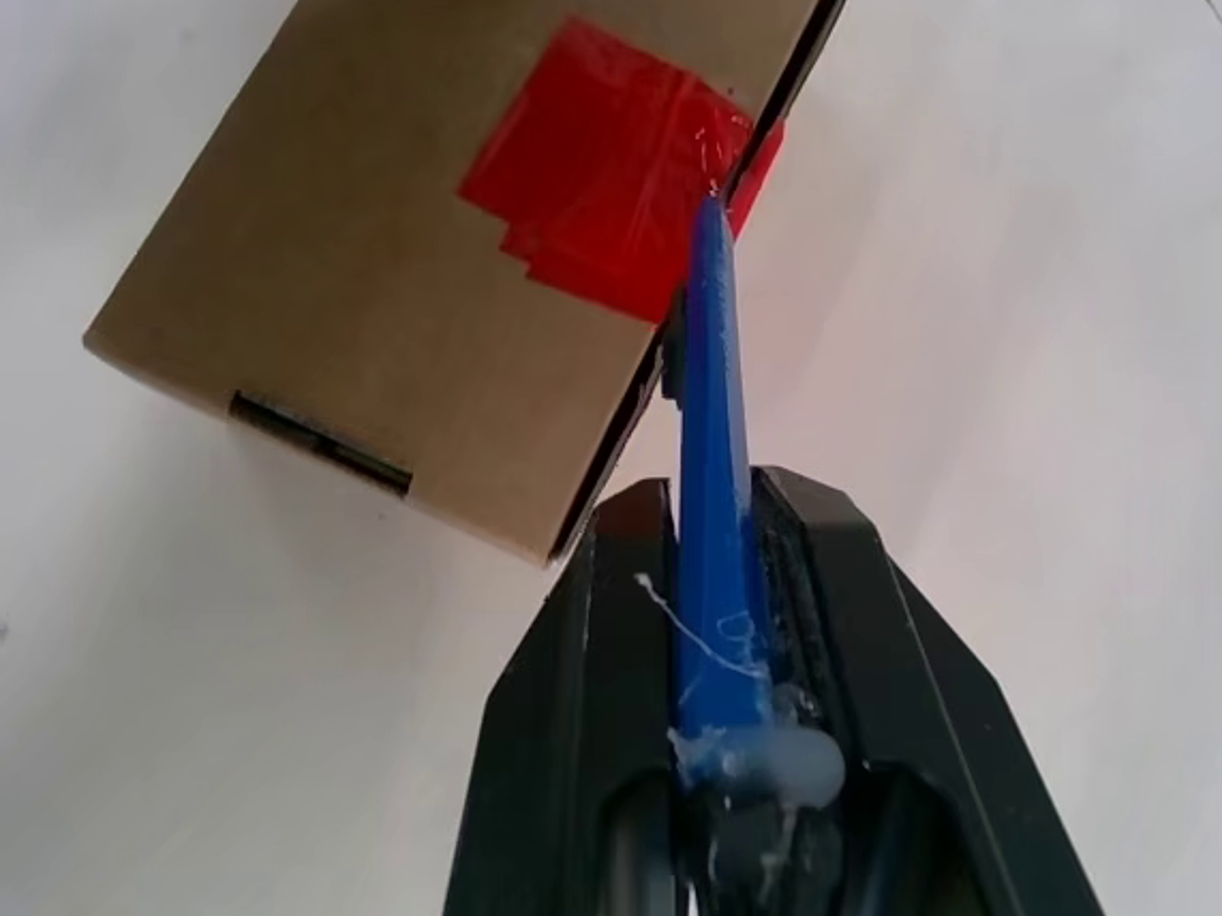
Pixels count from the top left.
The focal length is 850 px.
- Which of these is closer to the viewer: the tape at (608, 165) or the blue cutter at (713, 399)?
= blue cutter
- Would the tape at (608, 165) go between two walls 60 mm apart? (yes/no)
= Yes
